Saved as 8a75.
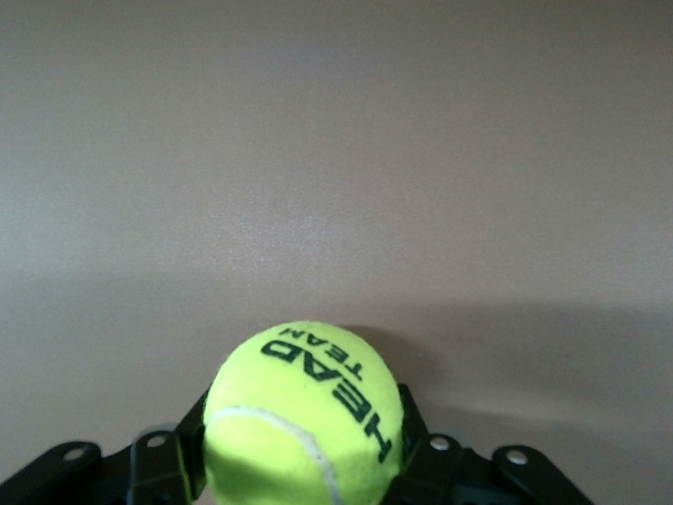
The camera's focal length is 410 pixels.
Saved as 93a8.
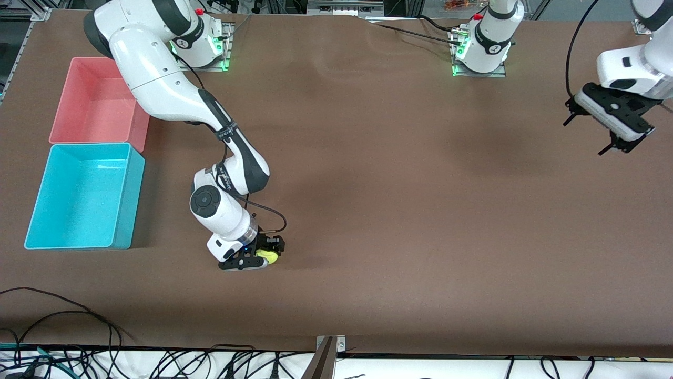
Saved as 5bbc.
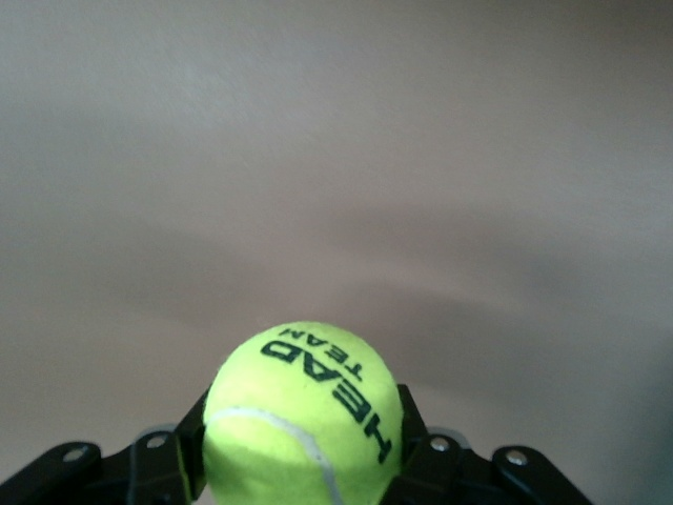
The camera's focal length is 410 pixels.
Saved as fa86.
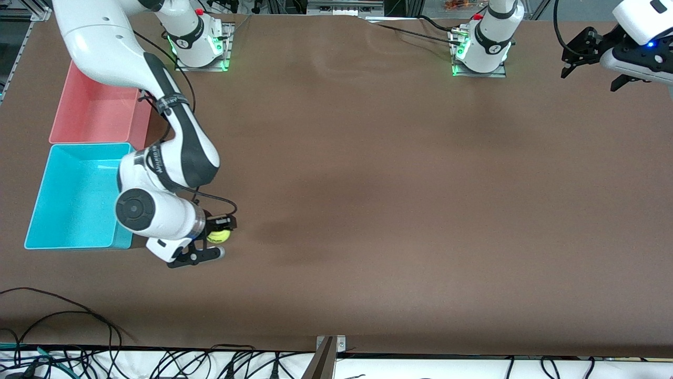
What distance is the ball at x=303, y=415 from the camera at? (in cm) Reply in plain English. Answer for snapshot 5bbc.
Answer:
The depth is 10.8 cm.
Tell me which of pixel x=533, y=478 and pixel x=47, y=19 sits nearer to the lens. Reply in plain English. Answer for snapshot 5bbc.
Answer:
Pixel x=533, y=478, by the look of it.
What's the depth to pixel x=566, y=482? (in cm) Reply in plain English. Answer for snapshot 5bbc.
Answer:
The depth is 9.6 cm.
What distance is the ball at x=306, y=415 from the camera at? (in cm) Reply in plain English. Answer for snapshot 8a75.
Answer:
The camera is 11.0 cm from the ball at x=306, y=415.
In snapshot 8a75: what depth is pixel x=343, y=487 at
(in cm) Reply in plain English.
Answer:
Close to 10.7 cm.
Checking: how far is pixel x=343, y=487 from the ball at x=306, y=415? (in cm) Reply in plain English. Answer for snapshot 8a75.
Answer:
Around 2.1 cm, point to point.
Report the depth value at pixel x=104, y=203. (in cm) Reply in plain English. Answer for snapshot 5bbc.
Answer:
Approximately 28.7 cm.
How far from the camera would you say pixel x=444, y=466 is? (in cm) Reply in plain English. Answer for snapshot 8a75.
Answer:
About 10.2 cm.
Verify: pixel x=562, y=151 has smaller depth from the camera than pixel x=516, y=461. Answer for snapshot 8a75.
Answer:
Nope.
